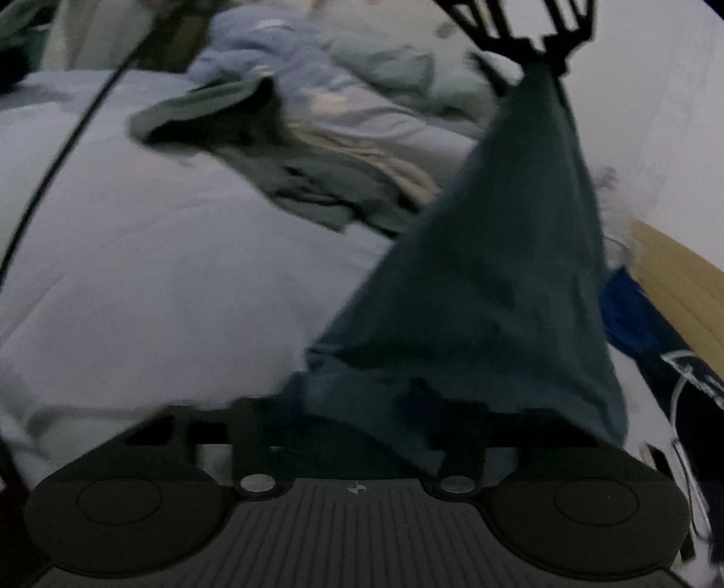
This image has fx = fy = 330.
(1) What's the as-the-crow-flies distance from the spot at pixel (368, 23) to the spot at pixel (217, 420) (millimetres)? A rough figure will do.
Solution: 1507 millimeters.
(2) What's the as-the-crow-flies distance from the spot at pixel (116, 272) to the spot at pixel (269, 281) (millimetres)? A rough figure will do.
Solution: 83 millimeters.
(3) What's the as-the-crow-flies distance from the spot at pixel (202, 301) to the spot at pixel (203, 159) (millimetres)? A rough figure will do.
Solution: 172 millimeters.
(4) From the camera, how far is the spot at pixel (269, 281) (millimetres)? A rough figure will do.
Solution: 181 millimeters.
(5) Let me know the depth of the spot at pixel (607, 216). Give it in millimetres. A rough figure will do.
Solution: 736 millimeters.
